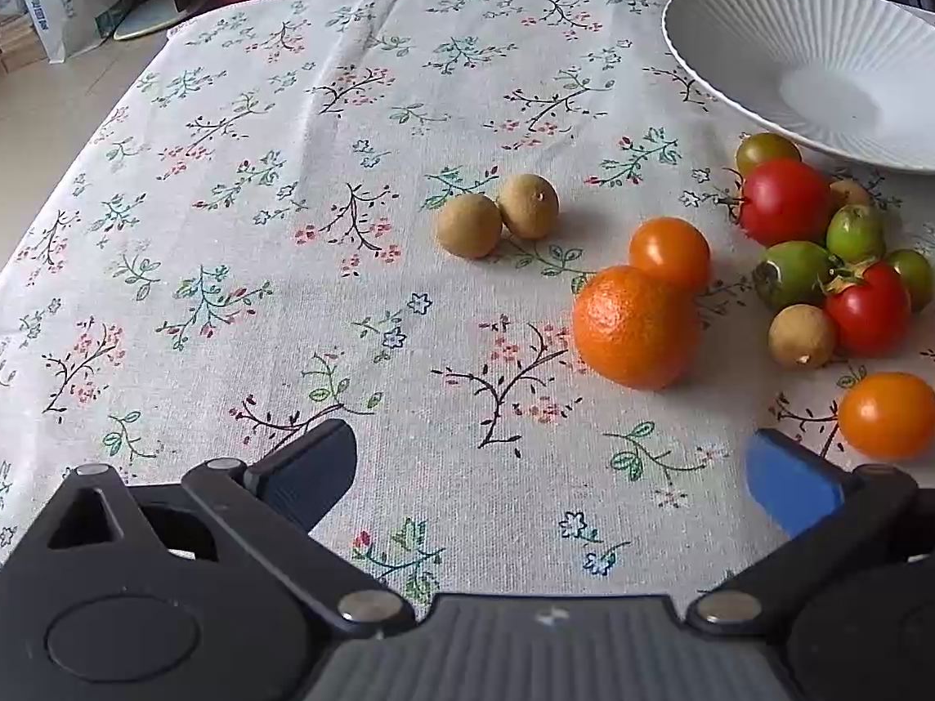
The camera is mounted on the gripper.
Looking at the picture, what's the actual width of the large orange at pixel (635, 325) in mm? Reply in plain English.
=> 43 mm or so.
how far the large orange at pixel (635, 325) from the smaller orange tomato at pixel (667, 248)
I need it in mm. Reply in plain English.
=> My estimate is 44 mm.
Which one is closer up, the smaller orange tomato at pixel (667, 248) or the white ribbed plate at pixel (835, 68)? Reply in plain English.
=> The closer one is the smaller orange tomato.
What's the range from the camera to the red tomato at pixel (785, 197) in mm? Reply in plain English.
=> About 238 mm from the camera.
